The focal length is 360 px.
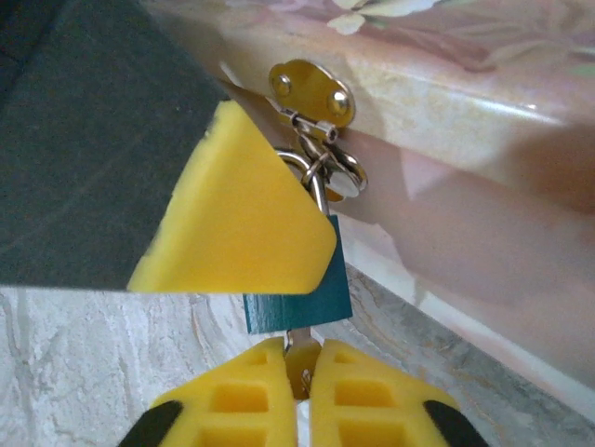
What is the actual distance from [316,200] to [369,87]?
0.031m

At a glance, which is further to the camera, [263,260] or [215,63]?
[215,63]

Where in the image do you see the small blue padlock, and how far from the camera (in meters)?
[307, 297], 0.084 meters

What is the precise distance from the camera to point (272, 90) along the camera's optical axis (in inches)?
3.35

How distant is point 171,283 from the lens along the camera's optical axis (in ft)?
0.192

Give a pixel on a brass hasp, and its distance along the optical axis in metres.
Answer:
[311,91], 0.076 metres

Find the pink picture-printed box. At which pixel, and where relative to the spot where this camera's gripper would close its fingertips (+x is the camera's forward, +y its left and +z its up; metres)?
(465, 140), offset (-0.033, -0.027, 0.049)

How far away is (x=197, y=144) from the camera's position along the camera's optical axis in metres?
0.058

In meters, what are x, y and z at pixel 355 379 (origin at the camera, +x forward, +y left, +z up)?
(0.072, -0.011, -0.031)

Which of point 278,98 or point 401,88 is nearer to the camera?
point 401,88

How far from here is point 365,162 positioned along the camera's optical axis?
8.8cm

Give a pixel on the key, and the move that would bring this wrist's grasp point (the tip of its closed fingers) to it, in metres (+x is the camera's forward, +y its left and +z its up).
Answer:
[299,371], offset (-0.012, 0.001, 0.002)

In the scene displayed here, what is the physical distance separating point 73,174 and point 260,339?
0.164 m

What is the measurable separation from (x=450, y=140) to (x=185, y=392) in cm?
6.6

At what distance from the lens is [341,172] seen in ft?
0.298

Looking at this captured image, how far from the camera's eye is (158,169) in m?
0.056

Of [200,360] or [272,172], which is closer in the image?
[272,172]

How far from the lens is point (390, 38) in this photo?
0.215 ft

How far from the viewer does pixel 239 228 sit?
0.208ft

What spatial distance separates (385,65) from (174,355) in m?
0.207

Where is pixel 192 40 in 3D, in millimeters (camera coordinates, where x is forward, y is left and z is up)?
(94, 28, 48)
